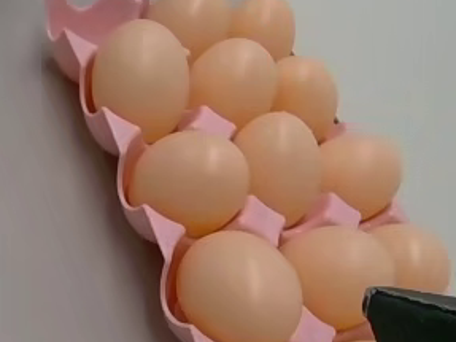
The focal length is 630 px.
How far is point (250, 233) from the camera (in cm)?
22.5
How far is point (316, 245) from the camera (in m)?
0.23
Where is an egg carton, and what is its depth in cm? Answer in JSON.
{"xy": [151, 226], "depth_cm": 21.2}
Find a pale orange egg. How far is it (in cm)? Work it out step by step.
Position in the image: (140, 67)
Endpoints: (99, 46), (185, 103)
Size in the image = √((185 - 99)² + (103 - 46)²) = 103 px
Real size ≈ 4.0 cm
Distance = focal length · real size / size in the image = 630 · 4.0 / 103 = 24.5 cm
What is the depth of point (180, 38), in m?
0.28
